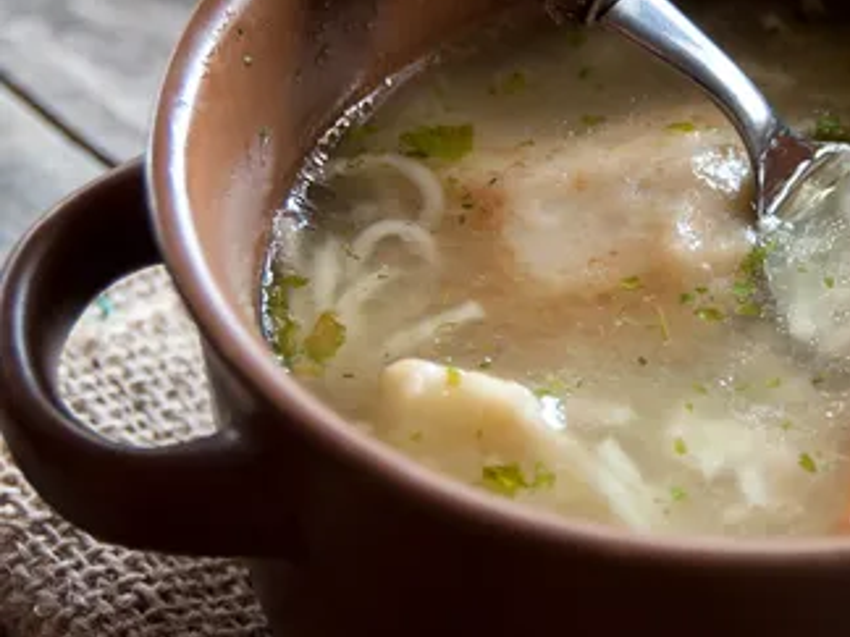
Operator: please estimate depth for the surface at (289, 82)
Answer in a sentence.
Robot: The camera is 15.7 inches from the surface at (289, 82).
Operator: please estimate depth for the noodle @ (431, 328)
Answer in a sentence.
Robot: The camera is 15.3 inches from the noodle @ (431, 328).
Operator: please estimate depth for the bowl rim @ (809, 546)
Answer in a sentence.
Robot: The camera is 12.7 inches from the bowl rim @ (809, 546).
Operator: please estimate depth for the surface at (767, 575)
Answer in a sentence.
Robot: The camera is 12.7 inches from the surface at (767, 575).
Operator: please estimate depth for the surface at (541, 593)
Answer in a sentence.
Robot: The camera is 12.9 inches from the surface at (541, 593).
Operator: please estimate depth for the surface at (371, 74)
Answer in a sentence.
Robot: The camera is 16.4 inches from the surface at (371, 74).
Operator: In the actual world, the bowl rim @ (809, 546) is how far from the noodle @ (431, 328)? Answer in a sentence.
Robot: It's about 3.2 inches.
